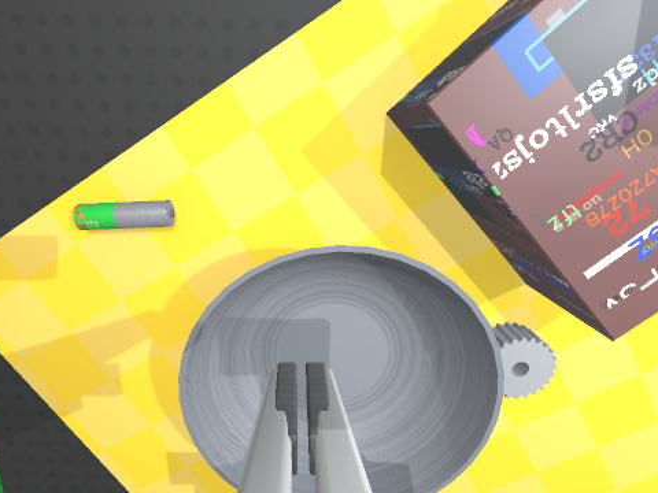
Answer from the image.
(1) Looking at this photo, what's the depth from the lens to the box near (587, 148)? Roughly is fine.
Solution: 15 cm.
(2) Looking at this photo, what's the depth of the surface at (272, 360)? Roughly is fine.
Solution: 23 cm.
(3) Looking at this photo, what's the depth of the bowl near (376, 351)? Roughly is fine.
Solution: 23 cm.
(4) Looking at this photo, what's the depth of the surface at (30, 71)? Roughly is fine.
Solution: 18 cm.
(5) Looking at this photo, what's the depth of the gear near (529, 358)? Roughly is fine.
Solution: 22 cm.
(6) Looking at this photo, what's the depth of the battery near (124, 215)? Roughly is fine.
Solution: 19 cm.
